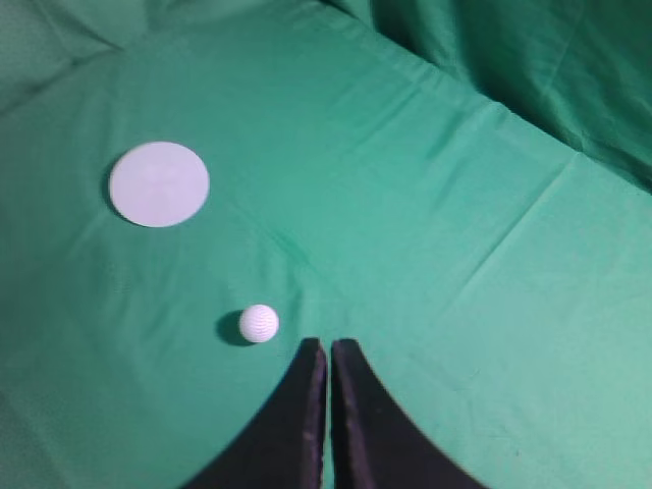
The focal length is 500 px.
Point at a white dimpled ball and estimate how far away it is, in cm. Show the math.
Location: (259, 320)
Endpoints: (239, 323), (278, 323)
Size in the image = 278 - 239 = 39 px
Actual size ≈ 4.0 cm
Depth = focal length * actual size / size in the image = 500 * 4.0 / 39 = 51.3 cm
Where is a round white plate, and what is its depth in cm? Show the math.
Location: (159, 180)
Endpoints: (109, 184), (209, 184)
Size in the image = 209 - 109 = 100 px
Actual size ≈ 12.9 cm
Depth = focal length * actual size / size in the image = 500 * 12.9 / 100 = 64.5 cm
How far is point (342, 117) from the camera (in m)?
0.725
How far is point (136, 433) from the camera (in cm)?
50.2
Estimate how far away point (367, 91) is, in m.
0.751
